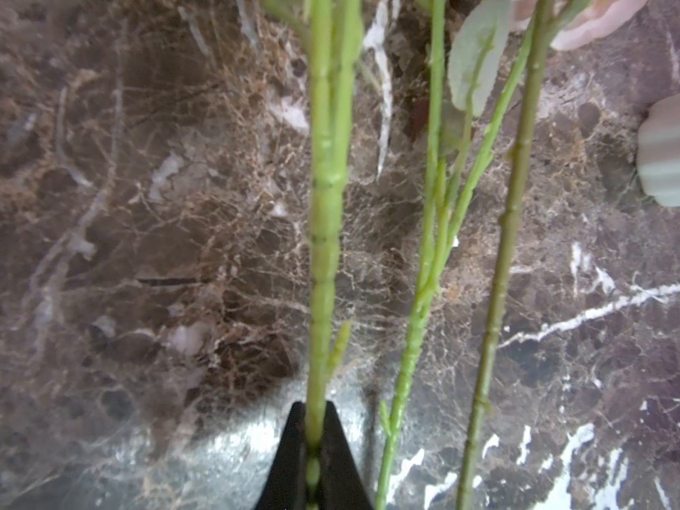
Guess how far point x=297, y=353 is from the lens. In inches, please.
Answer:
4.2
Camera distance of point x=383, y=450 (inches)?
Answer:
4.7
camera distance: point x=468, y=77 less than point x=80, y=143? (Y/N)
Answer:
N
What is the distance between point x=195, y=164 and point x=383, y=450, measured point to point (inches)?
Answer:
4.9
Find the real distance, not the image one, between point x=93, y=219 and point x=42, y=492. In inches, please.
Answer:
3.2
